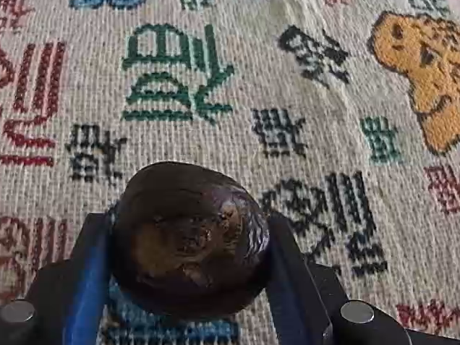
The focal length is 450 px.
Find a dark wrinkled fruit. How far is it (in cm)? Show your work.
Pixel: (190, 235)
Opposite edges: (112, 236), (268, 246)
Size in the image = √((268 - 112)² + (246 - 236)²) = 156 px
Actual size ≈ 3.8 cm
Distance from the camera = focal length × actual size / size in the image = 450 × 3.8 / 156 = 11.0 cm
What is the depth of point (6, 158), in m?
0.15
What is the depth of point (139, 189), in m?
0.11
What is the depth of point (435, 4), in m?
0.23
